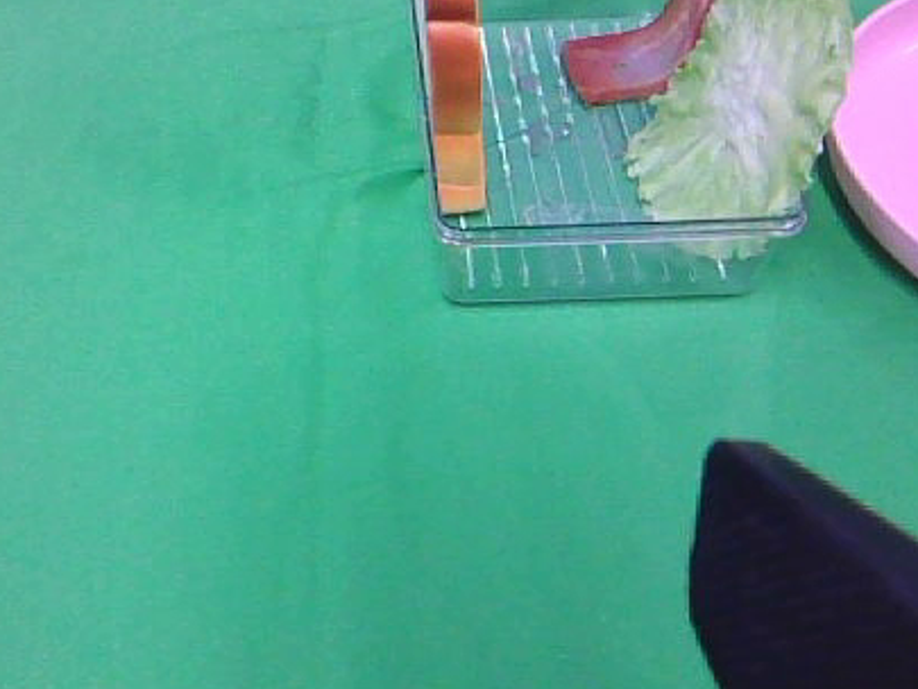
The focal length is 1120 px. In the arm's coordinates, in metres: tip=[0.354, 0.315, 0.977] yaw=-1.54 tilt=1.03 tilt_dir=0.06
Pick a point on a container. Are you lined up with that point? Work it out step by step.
Container: at (565, 230)
Where the gripper would land if lowered vertically: below the image
Gap right in the image ~ 0.088 m
Gap up in the image ~ 0.202 m
Image right, in the arm's axes = (cos(yaw), sin(yaw)) = (cos(-1.54), sin(-1.54)) = (0.031, -1.000)
Image up, in the arm's axes = (-sin(yaw), cos(yaw)) = (1.000, 0.031)
Move = gap right * image right + gap up * image up = 0.088 * (0.031, -1.000) + 0.202 * (1.000, 0.031) = (0.205, -0.082) m
Goal = tip + move = (0.354, 0.315) + (0.205, -0.082) = (0.559, 0.233) m
Distance to move = sqrt(0.205**2 + (-0.082)**2) = 0.221 m
Lined up (within 0.02 m)? 0.221 >= 0.02, so no
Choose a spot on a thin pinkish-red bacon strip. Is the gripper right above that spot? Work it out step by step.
Thin pinkish-red bacon strip: at (615, 66)
Where the gripper would land if lowered vertically: below the image
Gap right in the image ~ 0.136 m
Gap up in the image ~ 0.335 m
Image right, in the arm's axes = (cos(yaw), sin(yaw)) = (cos(-1.54), sin(-1.54)) = (0.031, -1.000)
Image up, in the arm's axes = (-sin(yaw), cos(yaw)) = (1.000, 0.031)
Move = gap right * image right + gap up * image up = 0.136 * (0.031, -1.000) + 0.335 * (1.000, 0.031) = (0.339, -0.126) m
Goal = tip + move = (0.354, 0.315) + (0.339, -0.126) = (0.693, 0.189) m
Distance to move = sqrt(0.339**2 + (-0.126)**2) = 0.362 m
Lined up (within 0.02 m)? 0.362 >= 0.02, so no
